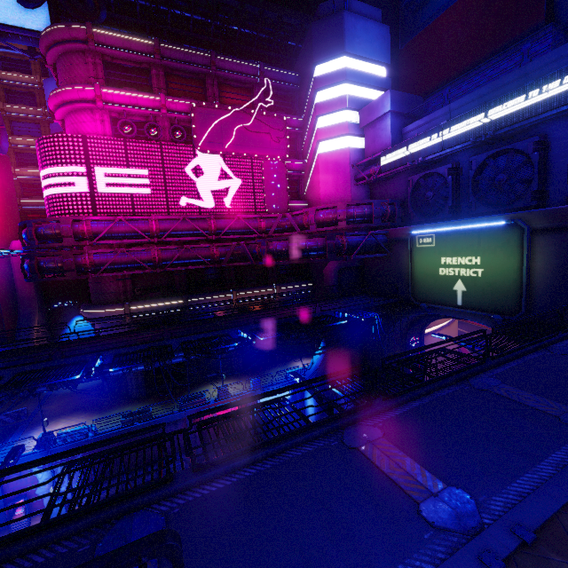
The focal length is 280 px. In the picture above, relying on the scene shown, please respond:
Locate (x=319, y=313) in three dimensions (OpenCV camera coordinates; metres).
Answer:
(2.65, 2.20, 20.97)

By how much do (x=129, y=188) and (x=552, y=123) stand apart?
30361 mm

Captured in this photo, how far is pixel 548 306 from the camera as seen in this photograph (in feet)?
50.5

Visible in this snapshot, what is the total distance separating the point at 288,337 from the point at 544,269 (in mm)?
16235

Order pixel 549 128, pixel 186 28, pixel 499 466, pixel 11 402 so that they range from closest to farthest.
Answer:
pixel 499 466 < pixel 549 128 < pixel 11 402 < pixel 186 28

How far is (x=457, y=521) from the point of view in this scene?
467 cm

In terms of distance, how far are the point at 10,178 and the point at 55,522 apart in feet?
146

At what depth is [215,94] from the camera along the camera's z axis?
28.7m

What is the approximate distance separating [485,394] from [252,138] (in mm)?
28961

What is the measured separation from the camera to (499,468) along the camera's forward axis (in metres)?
5.73

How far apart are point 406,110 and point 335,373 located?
27.9m

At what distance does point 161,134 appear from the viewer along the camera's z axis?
26.5 metres

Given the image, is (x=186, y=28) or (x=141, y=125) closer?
(x=141, y=125)

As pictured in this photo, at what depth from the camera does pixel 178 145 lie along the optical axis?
26.2m

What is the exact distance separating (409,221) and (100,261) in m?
26.3

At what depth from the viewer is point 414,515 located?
191 inches

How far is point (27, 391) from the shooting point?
1544cm

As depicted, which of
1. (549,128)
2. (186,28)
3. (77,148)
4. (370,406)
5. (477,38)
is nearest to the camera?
(370,406)

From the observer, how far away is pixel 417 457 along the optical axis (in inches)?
243

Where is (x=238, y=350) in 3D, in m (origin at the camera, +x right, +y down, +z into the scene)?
(-3.28, 4.75, 20.41)

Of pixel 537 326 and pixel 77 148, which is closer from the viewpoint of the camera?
pixel 537 326

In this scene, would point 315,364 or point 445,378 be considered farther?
point 315,364

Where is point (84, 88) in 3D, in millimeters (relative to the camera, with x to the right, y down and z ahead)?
(-16552, -16258, 23594)
